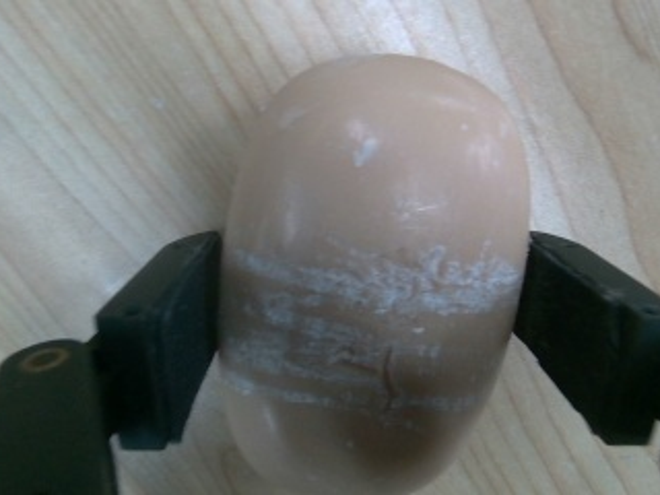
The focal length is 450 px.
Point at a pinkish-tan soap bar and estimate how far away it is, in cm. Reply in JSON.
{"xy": [376, 234], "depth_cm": 6.8}
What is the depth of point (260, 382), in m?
0.07
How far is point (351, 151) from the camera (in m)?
0.07
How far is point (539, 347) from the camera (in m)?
0.08
